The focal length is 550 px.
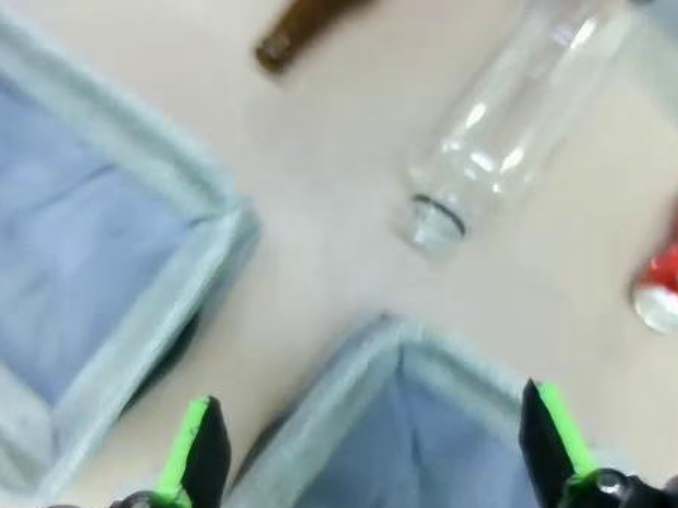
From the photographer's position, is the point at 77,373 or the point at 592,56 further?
the point at 592,56

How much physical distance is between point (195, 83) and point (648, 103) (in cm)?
36.7

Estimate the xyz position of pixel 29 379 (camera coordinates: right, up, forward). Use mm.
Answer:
(-207, -81, 321)

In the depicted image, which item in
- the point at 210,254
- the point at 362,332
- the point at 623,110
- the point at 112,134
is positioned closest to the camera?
the point at 210,254

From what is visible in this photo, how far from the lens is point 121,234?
13.34 inches

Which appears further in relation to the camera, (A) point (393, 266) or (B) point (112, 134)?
(A) point (393, 266)

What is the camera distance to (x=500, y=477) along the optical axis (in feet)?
1.172

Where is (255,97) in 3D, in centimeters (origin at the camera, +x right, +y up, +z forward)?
(-5.7, 10.7, 36.4)

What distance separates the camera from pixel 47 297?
1.078ft

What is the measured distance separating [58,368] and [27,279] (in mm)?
62

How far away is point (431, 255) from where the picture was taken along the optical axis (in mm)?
370

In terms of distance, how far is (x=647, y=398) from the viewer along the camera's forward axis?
1.259ft

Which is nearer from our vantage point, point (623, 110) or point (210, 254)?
point (210, 254)

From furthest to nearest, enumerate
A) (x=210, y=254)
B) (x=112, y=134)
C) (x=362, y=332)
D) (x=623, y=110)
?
(x=623, y=110) → (x=362, y=332) → (x=112, y=134) → (x=210, y=254)

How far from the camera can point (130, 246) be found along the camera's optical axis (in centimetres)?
33.8

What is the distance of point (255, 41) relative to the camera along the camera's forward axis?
369 mm

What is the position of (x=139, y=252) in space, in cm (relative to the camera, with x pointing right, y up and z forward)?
(-12.8, 0.2, 33.9)

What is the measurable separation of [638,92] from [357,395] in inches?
13.40

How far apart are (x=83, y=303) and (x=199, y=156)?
154 millimetres

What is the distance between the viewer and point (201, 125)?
35.8 cm

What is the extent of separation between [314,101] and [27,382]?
0.272 meters

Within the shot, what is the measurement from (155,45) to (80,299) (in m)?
0.182

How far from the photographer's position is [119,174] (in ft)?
1.122
